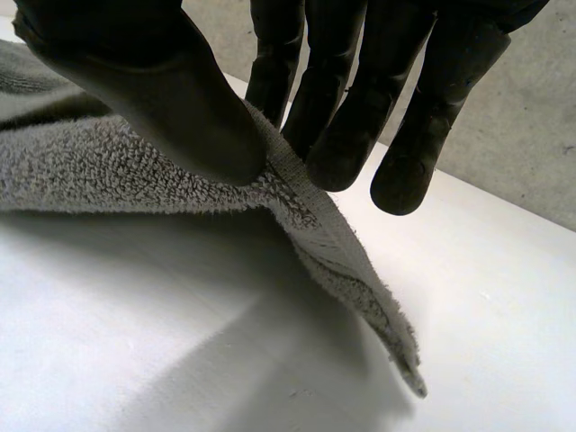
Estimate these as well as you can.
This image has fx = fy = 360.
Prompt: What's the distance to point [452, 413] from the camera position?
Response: 180 millimeters

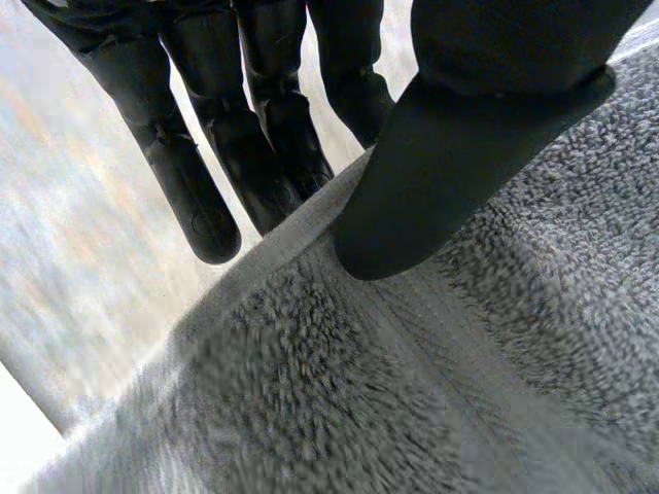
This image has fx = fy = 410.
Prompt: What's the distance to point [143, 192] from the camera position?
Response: 599 millimeters

